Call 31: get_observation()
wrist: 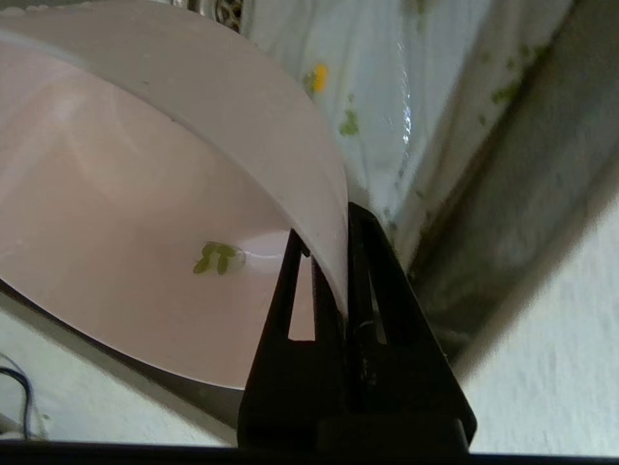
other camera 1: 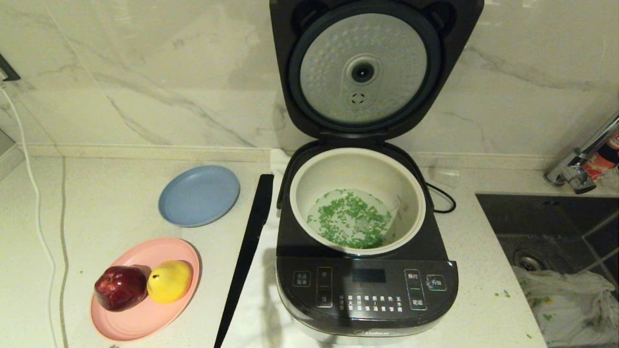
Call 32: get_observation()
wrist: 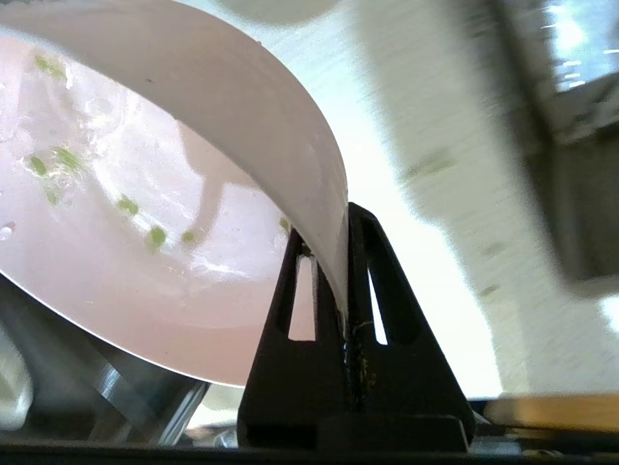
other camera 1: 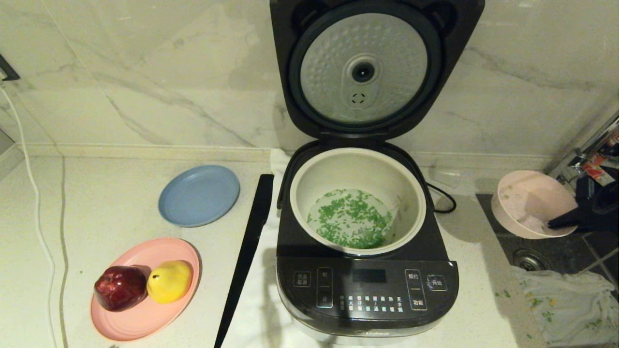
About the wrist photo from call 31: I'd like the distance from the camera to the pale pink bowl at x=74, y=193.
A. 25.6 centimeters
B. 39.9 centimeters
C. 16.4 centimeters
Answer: C
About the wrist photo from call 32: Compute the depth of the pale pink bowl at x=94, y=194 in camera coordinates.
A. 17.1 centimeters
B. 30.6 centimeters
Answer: A
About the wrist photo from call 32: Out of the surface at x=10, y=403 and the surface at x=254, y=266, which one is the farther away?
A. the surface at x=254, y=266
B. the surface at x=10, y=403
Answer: B
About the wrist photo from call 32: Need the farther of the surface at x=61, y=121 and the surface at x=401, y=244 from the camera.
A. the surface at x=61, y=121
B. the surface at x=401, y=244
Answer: B
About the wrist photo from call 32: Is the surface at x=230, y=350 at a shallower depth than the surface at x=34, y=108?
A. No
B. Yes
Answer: A
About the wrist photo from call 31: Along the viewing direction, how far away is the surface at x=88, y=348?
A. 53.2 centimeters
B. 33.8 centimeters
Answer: B
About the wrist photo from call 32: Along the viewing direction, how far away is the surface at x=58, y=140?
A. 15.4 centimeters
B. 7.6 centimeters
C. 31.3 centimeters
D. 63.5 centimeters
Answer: A
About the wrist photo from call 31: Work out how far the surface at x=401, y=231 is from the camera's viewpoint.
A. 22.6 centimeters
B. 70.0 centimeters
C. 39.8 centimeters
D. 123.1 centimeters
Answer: C
